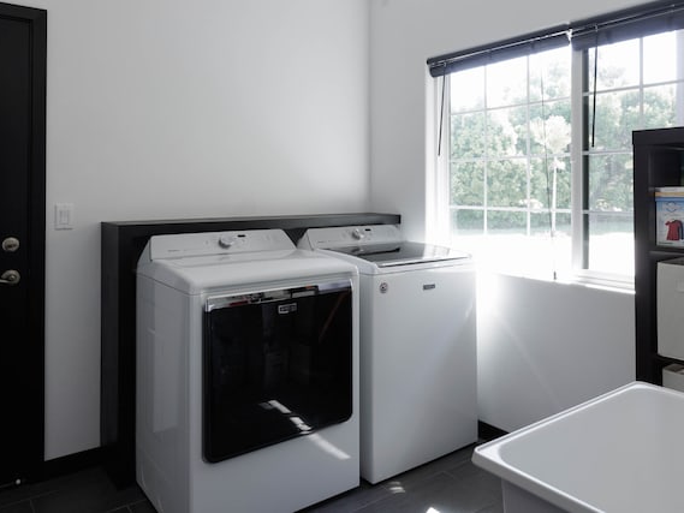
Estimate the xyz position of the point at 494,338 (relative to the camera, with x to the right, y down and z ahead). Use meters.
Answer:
(0.80, 0.43, 2.98)

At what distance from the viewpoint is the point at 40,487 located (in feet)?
8.50

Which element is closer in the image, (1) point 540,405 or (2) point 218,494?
(2) point 218,494

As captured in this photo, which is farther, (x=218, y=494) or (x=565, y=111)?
(x=565, y=111)

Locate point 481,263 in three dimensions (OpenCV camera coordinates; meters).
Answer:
(0.75, 0.04, 3.07)

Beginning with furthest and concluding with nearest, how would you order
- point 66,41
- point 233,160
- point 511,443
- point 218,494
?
point 233,160 → point 66,41 → point 218,494 → point 511,443

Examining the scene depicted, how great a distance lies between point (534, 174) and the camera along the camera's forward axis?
287 cm

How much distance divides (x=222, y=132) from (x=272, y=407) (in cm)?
155

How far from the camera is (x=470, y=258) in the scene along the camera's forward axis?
290 centimetres

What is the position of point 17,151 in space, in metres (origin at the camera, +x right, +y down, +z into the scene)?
(-1.41, -0.46, 2.54)

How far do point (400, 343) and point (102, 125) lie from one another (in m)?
1.72

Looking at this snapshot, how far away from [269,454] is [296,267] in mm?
747

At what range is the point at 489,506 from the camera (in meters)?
2.38

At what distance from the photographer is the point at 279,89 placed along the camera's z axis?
328 cm

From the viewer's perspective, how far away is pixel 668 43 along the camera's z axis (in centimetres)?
232

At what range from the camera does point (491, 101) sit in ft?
10.1

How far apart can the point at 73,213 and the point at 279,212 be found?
109 cm

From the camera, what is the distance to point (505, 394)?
294 centimetres

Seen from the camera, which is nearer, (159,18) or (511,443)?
(511,443)

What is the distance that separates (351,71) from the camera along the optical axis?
11.8 ft

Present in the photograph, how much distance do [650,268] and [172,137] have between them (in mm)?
2251

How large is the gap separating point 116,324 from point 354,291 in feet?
3.50

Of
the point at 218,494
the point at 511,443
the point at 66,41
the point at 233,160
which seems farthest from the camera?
the point at 233,160
